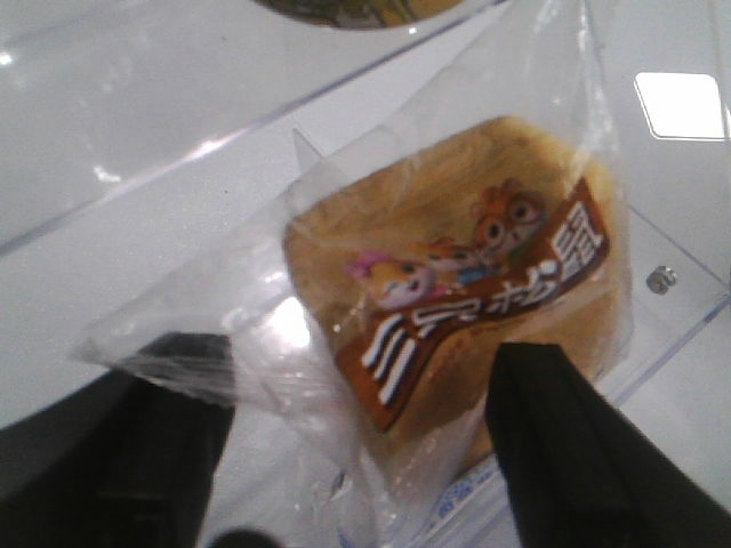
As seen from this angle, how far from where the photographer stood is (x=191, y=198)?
32.9 cm

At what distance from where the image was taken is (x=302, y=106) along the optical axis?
1.221ft

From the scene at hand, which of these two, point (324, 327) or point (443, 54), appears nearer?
point (324, 327)

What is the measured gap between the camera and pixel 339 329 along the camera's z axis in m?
0.116

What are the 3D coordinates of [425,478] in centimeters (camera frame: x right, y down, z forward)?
(1.3, 5.1, 12.5)

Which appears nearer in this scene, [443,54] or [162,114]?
[162,114]

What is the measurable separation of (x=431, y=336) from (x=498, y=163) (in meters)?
0.051

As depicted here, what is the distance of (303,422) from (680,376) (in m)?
0.231

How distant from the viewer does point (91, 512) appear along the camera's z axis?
71 mm

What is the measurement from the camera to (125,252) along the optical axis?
0.306m

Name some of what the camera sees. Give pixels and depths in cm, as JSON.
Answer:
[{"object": "bread", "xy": [457, 274], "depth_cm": 12.2}]

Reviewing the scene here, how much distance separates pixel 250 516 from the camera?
0.241 metres

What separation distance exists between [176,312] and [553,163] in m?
0.204

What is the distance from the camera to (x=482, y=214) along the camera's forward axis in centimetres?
13.3

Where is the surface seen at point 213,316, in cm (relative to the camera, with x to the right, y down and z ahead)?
(-7.5, 3.3, 27.5)

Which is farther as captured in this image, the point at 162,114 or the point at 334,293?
the point at 162,114

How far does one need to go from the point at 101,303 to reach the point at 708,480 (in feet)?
1.003

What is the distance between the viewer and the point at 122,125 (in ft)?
1.169
